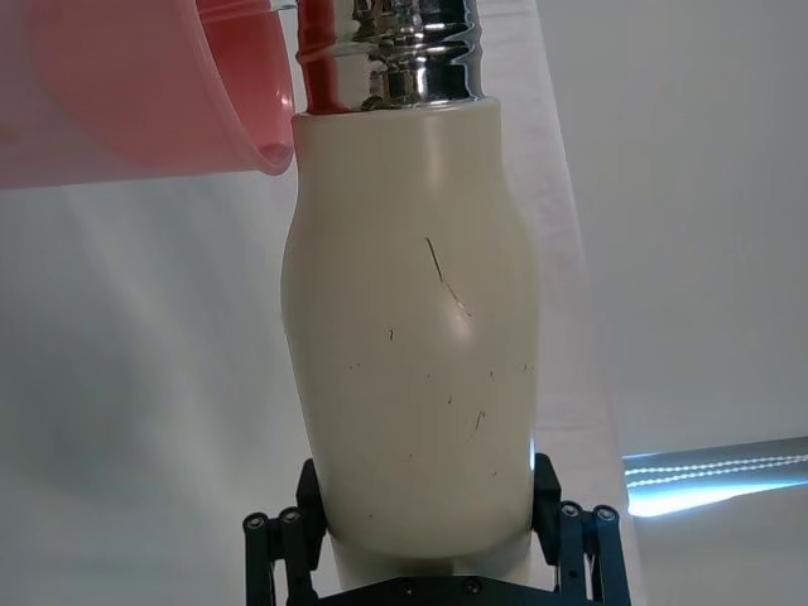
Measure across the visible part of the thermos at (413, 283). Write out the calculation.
Physical size ~ 5.9 cm
Endpoints: (282, 283), (537, 283)
Size in the image = 537 - 282 = 255 px
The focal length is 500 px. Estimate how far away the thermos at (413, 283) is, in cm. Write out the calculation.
Distance from the camera = focal length * physical size / size in the image = 500 * 5.9 / 255 = 11.6 cm
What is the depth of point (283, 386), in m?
0.355
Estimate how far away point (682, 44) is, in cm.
66.7
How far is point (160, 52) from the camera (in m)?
0.083
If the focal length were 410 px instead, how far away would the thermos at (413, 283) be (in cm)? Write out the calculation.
Distance from the camera = focal length * physical size / size in the image = 410 * 5.9 / 255 = 9.5 cm
